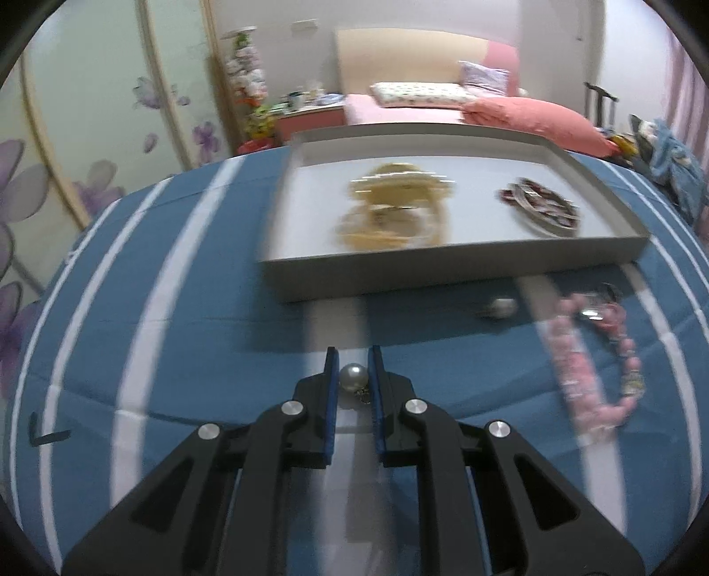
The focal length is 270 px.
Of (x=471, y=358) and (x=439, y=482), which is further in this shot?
(x=471, y=358)

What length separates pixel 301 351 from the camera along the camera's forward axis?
0.437 feet

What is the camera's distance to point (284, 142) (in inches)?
64.30

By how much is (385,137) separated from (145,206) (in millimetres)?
318

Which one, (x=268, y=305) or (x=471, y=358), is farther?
(x=268, y=305)

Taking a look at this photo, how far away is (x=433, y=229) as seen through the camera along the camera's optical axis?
0.607 feet

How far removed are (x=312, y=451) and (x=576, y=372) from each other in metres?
0.13

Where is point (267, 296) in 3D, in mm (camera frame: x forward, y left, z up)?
(158, 52, -4)

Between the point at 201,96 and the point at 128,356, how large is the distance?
182.5 centimetres

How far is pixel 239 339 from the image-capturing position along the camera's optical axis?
5.50 inches

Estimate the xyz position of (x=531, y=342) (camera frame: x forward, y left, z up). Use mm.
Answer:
(123, -96, -29)

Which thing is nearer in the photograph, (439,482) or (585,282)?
(439,482)

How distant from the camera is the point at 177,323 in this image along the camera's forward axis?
0.489 ft

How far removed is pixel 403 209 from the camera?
199mm

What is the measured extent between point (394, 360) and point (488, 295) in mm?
68

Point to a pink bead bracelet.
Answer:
[594, 359]

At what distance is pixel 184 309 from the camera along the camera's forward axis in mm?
156

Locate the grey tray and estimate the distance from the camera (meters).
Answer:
(443, 268), 0.137 meters

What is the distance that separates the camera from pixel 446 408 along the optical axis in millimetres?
109

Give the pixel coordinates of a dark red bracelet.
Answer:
(539, 204)

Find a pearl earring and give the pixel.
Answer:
(353, 377)

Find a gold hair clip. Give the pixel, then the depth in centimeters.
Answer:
(395, 208), 19.7 centimeters
